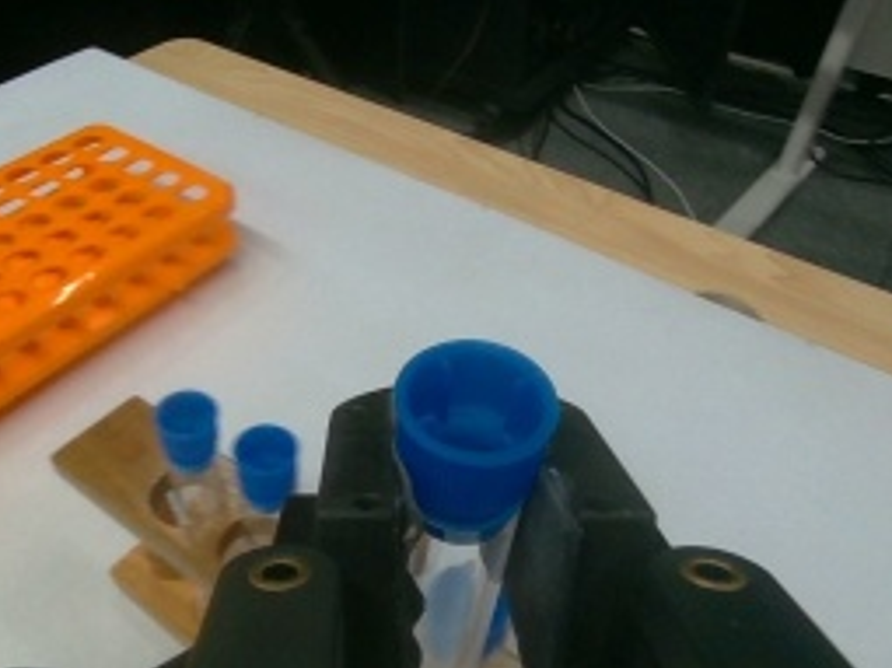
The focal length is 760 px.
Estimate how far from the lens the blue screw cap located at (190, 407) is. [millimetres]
197 millimetres

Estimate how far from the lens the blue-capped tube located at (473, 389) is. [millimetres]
84 millimetres

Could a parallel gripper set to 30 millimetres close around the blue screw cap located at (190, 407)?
Yes

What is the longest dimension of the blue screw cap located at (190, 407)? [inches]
0.8 inches

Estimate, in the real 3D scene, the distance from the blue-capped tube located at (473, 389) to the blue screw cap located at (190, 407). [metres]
0.128 metres

